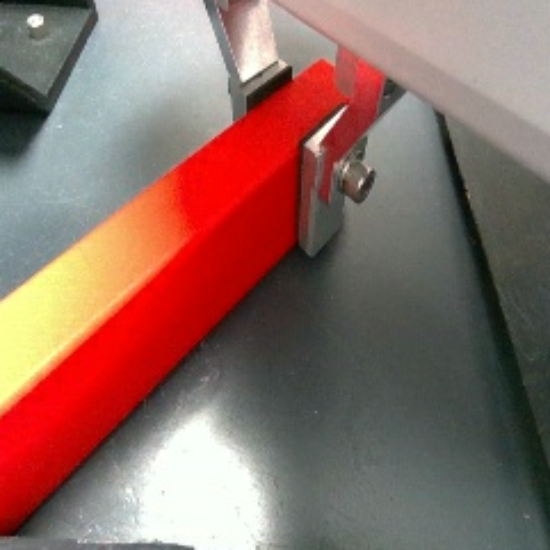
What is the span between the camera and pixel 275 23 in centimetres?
23.2

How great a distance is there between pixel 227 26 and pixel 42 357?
10.5cm

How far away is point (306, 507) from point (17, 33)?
0.246 m

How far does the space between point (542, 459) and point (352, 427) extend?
0.061 m

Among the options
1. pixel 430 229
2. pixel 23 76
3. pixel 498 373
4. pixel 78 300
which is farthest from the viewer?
pixel 23 76

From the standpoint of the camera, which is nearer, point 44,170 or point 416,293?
point 416,293

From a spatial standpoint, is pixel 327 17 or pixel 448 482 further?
pixel 448 482

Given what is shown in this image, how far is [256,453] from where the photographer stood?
0.368 feet

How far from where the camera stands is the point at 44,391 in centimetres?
9.5

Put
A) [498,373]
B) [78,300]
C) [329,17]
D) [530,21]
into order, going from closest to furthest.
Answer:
[530,21], [329,17], [78,300], [498,373]

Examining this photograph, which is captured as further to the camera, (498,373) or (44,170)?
(44,170)

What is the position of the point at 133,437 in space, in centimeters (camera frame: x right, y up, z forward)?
(-4.5, -3.9, 11.3)

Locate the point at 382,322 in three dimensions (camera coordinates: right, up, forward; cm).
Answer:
(4.0, -1.4, 13.4)

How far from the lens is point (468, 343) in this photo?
0.131 meters

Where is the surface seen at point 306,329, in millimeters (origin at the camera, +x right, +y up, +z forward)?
(12, -15, 132)

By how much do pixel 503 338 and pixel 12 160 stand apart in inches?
8.73

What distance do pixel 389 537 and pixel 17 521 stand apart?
0.110m

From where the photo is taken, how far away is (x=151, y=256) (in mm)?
109

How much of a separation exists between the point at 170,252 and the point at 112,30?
173 millimetres

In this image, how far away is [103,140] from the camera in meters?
0.177

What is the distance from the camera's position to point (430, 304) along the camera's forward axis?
139mm

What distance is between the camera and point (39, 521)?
102mm

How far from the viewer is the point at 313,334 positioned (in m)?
0.132
